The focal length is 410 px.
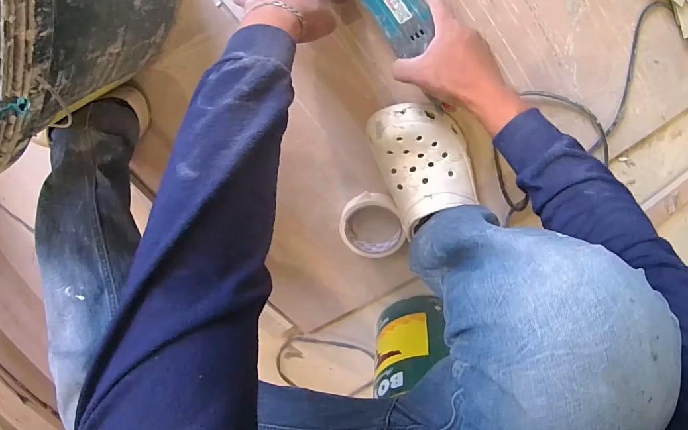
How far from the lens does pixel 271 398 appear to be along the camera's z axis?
16.70 inches

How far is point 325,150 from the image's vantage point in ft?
1.842

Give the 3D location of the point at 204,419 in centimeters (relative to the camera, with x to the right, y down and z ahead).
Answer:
(-6.4, 9.3, 16.3)

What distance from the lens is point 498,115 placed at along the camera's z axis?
0.356 metres

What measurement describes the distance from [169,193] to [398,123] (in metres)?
0.316

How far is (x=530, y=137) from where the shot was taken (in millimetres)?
335

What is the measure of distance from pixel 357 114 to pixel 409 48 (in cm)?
13.9

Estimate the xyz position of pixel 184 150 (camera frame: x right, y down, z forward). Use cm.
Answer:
(-9.7, -3.9, 23.4)

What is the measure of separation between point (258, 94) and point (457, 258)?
0.239 m

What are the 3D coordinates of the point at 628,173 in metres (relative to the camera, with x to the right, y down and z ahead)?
(0.445, -0.065, 0.531)

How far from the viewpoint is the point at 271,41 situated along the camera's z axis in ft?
0.970

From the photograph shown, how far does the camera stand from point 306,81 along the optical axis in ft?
1.724

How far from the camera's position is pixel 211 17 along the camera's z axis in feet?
1.574

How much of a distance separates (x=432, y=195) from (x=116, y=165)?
40.1 centimetres

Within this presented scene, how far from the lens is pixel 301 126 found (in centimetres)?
55.8

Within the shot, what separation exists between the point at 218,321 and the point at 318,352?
0.629 meters

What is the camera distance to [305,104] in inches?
21.27

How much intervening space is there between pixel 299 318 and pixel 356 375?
0.605 ft
